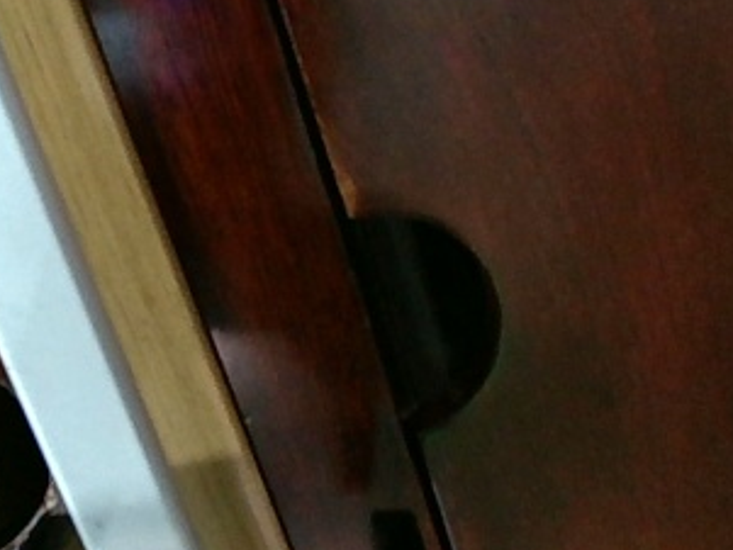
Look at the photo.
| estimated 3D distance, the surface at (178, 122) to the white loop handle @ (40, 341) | 4.4 centimeters |
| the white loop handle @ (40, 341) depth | 12.0 centimeters |
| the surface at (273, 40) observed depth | 14.5 centimeters |
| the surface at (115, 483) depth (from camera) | 12.9 centimeters |
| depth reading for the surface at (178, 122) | 14.7 centimeters |
